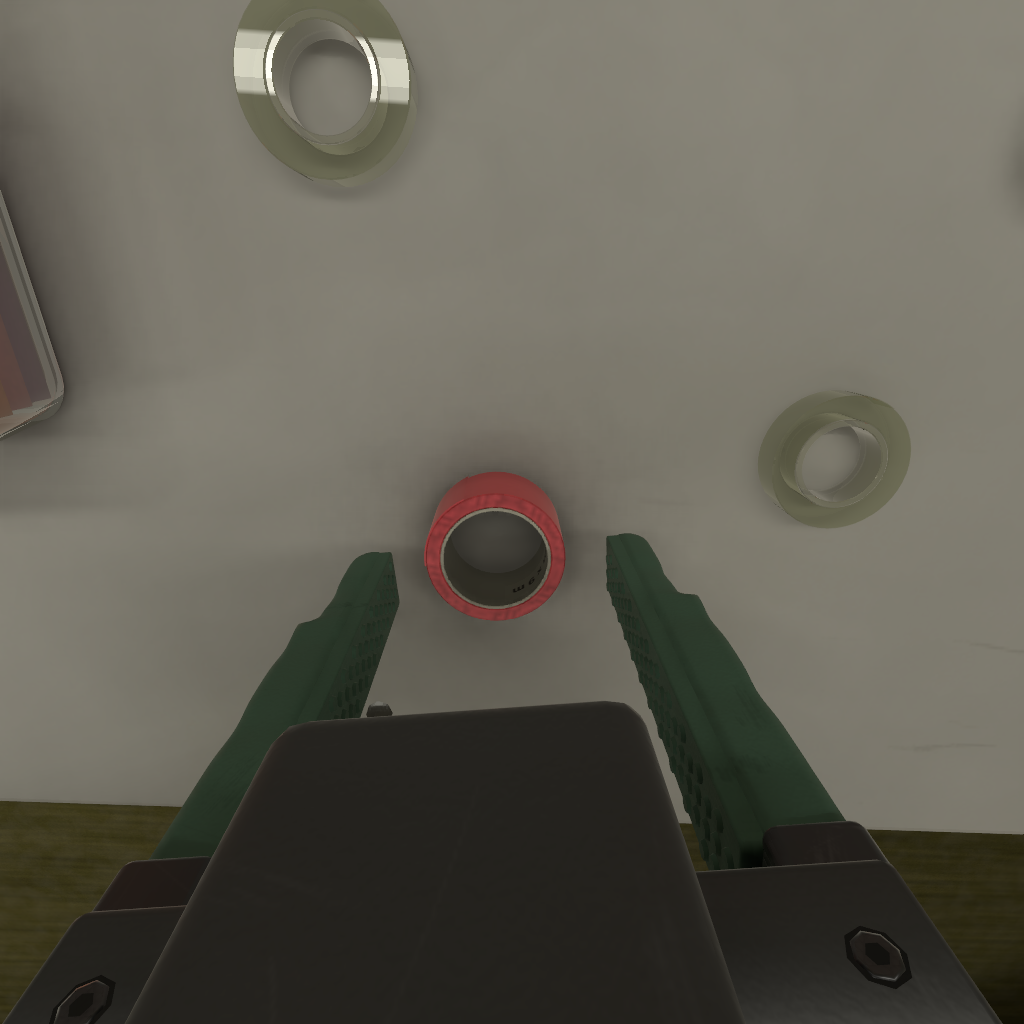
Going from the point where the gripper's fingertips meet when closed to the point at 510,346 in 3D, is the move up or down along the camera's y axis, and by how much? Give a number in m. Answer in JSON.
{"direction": "up", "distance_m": 0.068}

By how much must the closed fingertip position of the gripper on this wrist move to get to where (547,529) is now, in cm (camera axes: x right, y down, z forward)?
(1.4, -1.1, 0.7)

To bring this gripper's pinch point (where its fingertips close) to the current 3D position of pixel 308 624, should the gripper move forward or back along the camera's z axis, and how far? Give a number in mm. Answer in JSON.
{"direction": "back", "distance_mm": 40}

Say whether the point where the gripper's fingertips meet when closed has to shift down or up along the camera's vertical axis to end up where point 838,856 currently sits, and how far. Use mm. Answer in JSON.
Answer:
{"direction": "down", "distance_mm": 23}

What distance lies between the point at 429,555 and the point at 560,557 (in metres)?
0.04

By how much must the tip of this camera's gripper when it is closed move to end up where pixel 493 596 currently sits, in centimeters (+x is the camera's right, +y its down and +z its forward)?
(-0.3, 1.1, 2.2)

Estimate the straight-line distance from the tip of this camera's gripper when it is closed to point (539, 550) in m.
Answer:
0.04

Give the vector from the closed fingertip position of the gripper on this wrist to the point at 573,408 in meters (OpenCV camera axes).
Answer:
(0.023, -0.050, 0.019)

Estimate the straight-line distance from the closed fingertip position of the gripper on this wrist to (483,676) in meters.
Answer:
0.07

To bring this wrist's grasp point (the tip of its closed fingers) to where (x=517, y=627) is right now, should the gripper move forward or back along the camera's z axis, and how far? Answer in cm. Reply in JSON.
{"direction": "forward", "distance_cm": 4.6}

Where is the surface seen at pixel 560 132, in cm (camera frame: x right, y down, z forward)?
(1.3, -10.5, 16.0)

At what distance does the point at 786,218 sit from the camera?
168mm

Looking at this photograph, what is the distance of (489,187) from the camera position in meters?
0.17

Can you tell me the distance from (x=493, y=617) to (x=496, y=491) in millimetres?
42

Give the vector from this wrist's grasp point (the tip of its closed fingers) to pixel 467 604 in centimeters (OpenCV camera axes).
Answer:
(-1.1, 1.3, 1.6)

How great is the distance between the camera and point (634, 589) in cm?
13.3

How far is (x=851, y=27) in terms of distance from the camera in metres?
0.15

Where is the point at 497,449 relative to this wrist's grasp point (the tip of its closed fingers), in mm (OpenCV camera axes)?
(-2, -37, 23)

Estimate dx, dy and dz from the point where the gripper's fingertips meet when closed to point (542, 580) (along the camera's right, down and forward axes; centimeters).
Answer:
(1.3, 0.5, 1.3)

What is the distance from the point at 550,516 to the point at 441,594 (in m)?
0.04
